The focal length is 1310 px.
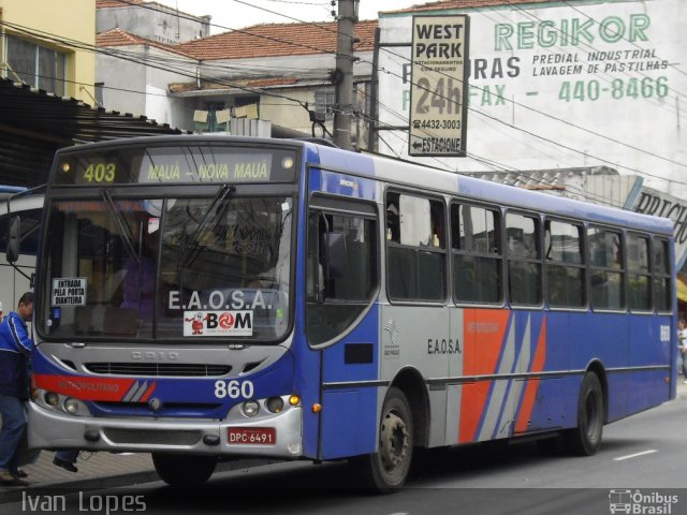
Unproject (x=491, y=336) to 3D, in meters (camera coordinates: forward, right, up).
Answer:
(13.78, 1.55, -0.83)

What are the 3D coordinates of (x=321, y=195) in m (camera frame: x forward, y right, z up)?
(10.84, -0.18, 0.51)

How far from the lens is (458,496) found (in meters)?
12.0

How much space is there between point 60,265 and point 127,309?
2.80 feet

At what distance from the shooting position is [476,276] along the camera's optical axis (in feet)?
44.5

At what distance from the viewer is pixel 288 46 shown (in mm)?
52156

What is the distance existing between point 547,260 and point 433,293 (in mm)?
2974

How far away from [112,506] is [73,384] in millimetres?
1067

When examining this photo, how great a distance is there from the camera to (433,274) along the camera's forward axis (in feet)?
41.7

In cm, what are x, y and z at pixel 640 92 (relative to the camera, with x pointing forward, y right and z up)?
(4538, 1025, 569)

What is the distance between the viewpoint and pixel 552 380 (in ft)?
49.9

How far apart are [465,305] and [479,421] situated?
1.24 meters

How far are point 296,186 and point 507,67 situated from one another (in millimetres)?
37759

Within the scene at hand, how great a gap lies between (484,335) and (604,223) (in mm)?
3960

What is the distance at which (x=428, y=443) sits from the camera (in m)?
12.4

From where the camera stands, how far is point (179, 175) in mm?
10797

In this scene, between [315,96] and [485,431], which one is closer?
[485,431]

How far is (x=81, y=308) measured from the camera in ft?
35.7

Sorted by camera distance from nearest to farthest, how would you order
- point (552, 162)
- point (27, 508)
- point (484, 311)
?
point (27, 508), point (484, 311), point (552, 162)

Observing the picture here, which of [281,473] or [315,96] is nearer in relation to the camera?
[281,473]

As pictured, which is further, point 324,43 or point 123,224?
point 324,43

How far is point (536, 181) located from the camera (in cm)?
3931

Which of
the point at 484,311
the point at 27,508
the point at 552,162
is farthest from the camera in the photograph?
the point at 552,162
